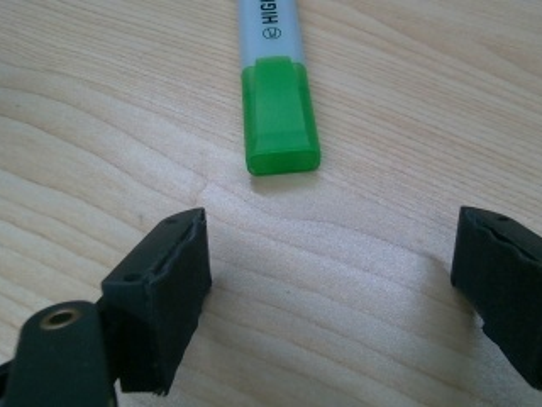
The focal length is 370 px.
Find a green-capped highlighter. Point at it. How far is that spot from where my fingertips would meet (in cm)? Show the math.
Where the fingertips would meet: at (328, 224), depth ≈ 11.2 cm
Green-capped highlighter: at (278, 102), depth ≈ 12.3 cm
Forward = object depth - fingertip depth = 12.3 - 11.2 = 1.1 cm
Right of the fingertips ≈ -1.6 cm
Down from the fingertips ≈ -4.0 cm
Distance = √(forward² + right² + down²) = √(1.1² + (-1.6)² + (-4.0)²) = 4.4 cm
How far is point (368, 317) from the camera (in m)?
0.104
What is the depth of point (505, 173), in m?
0.128
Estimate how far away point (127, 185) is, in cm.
12.5
